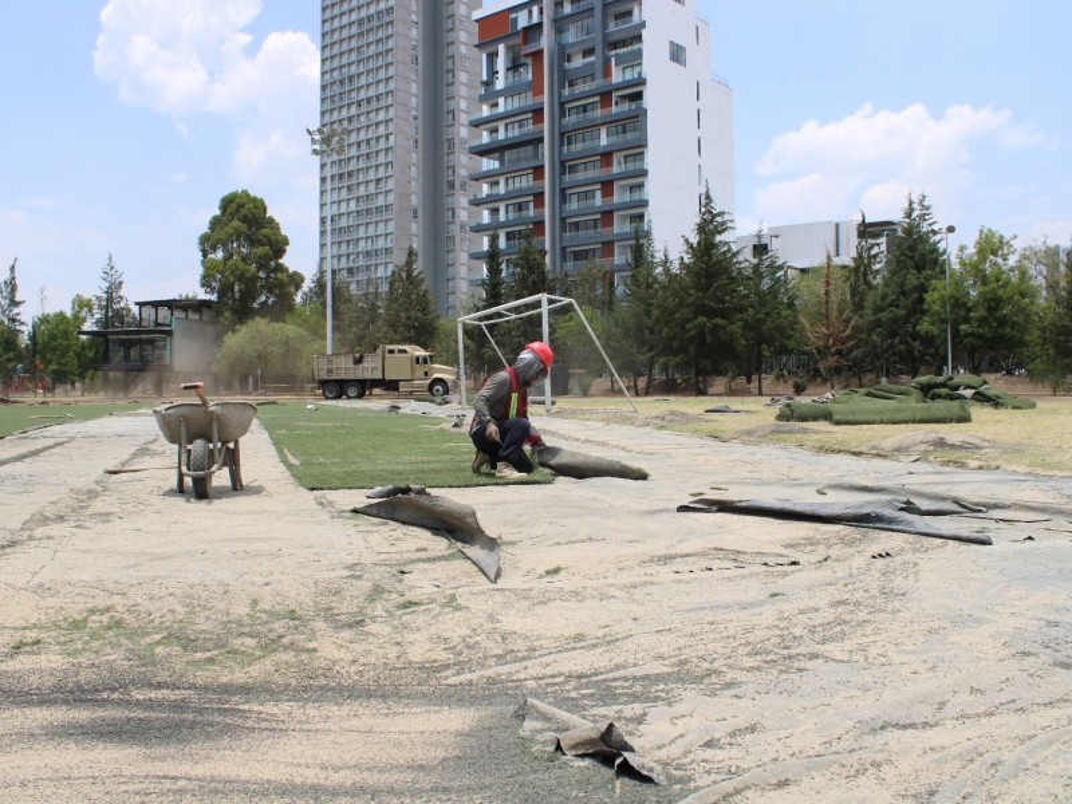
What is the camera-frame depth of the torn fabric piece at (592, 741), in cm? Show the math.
Opposite edges: (519, 715), (662, 769)
Actual size across the line of sight ≈ 40.9 cm
Apparent size = √((662 − 519)² + (769 − 715)²) = 153 px
Focal length ≈ 920 px
Distance = focal length × actual size ÷ apparent size = 920 × 40.9 ÷ 153 = 245.9 cm
